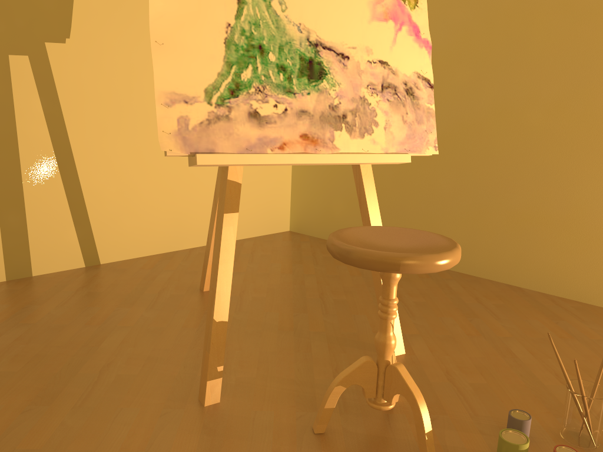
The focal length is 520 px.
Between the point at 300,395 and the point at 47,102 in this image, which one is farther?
the point at 47,102

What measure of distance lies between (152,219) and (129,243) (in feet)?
0.64

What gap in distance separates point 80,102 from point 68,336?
1309mm

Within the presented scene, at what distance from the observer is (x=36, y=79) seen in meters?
2.54

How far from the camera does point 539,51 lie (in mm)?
2628

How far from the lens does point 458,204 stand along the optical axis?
3028 mm

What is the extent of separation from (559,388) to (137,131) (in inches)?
95.6

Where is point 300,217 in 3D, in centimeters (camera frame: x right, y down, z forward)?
(-1, -6, 392)

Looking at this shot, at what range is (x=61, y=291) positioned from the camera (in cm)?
248

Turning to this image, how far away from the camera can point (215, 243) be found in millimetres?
1600

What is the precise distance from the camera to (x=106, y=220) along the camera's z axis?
9.59ft

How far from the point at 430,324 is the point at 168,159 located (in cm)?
182

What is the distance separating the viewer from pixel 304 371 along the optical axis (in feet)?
5.88

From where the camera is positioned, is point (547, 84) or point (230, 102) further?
point (547, 84)

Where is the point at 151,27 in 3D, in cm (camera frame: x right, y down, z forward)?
(-41, -54, 141)

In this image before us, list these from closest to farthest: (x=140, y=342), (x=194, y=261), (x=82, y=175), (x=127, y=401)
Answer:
(x=127, y=401), (x=140, y=342), (x=82, y=175), (x=194, y=261)

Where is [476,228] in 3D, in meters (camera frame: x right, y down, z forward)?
(1.00, 0.02, 2.97)

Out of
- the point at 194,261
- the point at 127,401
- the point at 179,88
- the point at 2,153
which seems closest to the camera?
the point at 179,88

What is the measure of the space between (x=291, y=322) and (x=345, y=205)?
1.54 meters

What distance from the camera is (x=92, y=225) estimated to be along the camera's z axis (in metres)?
2.87

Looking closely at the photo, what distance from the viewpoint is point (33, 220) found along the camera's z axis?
264cm

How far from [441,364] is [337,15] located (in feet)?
4.17

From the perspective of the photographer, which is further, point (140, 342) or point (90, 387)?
point (140, 342)
